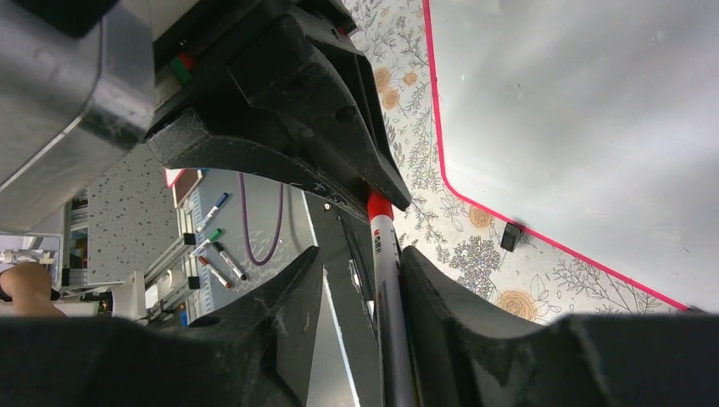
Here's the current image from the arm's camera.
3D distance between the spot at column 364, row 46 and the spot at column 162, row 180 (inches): 85.3
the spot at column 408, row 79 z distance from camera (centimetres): 50.3
